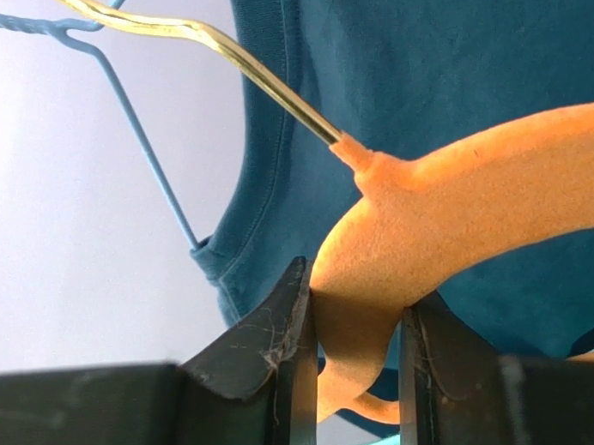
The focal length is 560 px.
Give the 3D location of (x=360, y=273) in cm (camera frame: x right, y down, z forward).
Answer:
(1.3, 1.0, 11.3)

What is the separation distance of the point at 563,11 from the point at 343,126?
11.4cm

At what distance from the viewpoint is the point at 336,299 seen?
0.119 metres

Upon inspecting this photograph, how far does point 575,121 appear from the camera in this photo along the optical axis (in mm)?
87

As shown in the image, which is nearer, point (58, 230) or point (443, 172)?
point (443, 172)

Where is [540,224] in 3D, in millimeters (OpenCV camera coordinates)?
(46, 0, 99)

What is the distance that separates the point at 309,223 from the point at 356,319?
17.3cm

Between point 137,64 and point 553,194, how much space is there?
749 mm

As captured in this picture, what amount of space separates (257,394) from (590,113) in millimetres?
69

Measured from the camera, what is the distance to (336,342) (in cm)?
12.7

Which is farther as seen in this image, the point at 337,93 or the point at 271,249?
the point at 271,249

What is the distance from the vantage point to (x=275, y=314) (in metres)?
0.107

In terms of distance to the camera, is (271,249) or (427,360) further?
(271,249)

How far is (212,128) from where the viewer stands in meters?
0.786

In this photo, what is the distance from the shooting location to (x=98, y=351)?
2.422 feet

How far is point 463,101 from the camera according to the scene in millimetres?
254

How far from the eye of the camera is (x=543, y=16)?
0.237 m
